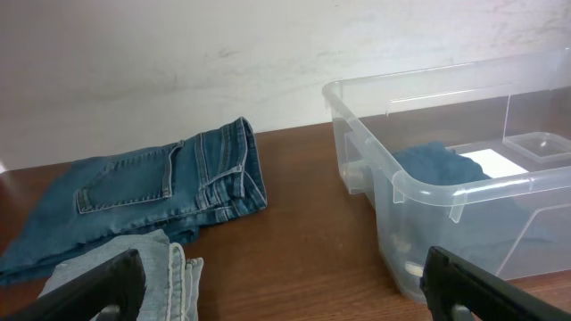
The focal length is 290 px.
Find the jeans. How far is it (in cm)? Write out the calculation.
Location: (181, 186)
Opposite edges: (23, 230), (260, 168)
Size in pixels = √((260 − 23)² + (230 − 168)²) = 245 px
Physical size ≈ 33.8 cm
Distance = focal length × physical size ÷ size in pixels = 290 × 33.8 ÷ 245 = 40.0 cm
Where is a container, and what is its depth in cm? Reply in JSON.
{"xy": [488, 107], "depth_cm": 44.5}
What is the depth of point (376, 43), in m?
0.594
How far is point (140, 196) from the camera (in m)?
0.400
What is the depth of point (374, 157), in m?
0.225
